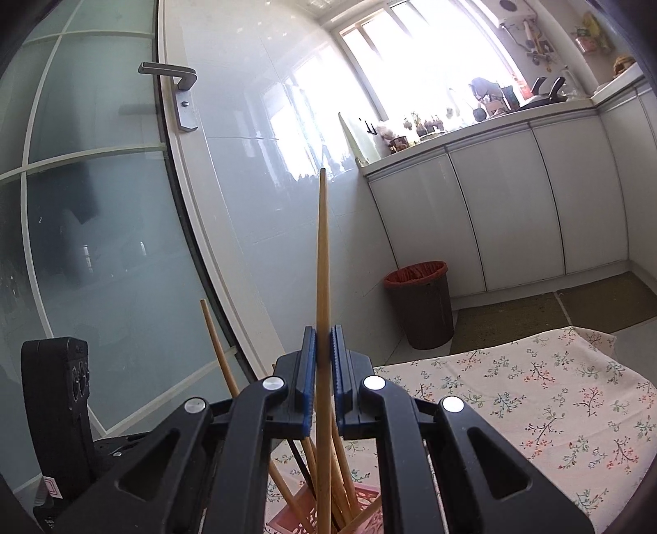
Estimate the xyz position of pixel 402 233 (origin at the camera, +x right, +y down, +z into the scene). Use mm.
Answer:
(360, -180, 1110)

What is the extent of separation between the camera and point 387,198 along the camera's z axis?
43.24 inches

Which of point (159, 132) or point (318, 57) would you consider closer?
point (159, 132)

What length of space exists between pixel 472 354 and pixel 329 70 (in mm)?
1568

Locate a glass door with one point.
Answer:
[102, 246]

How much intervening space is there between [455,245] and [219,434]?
1114mm

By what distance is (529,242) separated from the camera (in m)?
0.782

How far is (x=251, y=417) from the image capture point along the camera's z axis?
61mm

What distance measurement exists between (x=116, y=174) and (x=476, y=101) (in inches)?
71.11

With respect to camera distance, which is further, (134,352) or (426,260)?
(426,260)

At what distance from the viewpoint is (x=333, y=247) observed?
831mm

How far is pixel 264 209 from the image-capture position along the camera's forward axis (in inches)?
24.71

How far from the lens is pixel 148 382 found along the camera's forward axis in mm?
258

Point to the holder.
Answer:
(372,524)

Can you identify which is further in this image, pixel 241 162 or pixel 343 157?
pixel 343 157

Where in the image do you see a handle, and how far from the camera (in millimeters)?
(180,95), 340 millimeters

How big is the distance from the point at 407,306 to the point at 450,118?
1.278 m

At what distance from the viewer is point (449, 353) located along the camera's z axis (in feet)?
2.742

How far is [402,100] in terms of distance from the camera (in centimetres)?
142.9

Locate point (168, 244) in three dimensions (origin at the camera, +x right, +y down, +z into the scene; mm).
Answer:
(-235, -43, 330)
